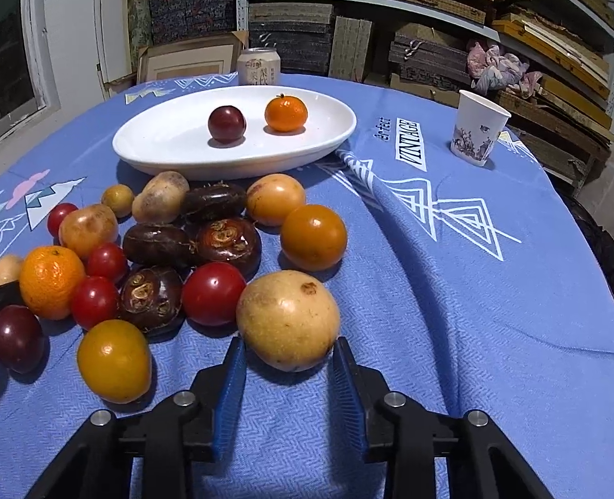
Please give distance of the can near (258, 66) from the white oval dish near (176, 142). (Unit: cm) Use a full sentence.
The vector from the can near (258, 66) to the white oval dish near (176, 142) has a length of 17.8 cm.
For this image, determine the depth of the can near (258, 66). (Unit: cm) Use a full sentence.
From where the picture was taken, the can near (258, 66) is about 34.6 cm away.
So how far away from us is the paper cup near (478, 135) in this picture, in cm? Use a full sentence.
Looking through the camera, the paper cup near (478, 135) is about 27.6 cm away.
Distance from camera: which is greater, the point at (369, 60) or the white oval dish near (176, 142)? Use a full sentence.
Depth comparison of the point at (369, 60) and the white oval dish near (176, 142): the farther is the point at (369, 60).
What's the camera depth reading for the point at (340, 141), in cm? Use a full sentence.
The distance between the lens and the point at (340, 141) is 22.4 cm.
how about the point at (196, 123), is it farther than 20 cm from the camera
Write 1 for yes and 0 for no.
1
What's the camera's distance to the point at (321, 442), in cm? Use a full sentence.
The camera is separated from the point at (321, 442) by 10.0 cm.
Depth to the point at (331, 382), please. (Unit: cm) Use a full sentence.
The distance from the camera to the point at (331, 382) is 12.0 cm.
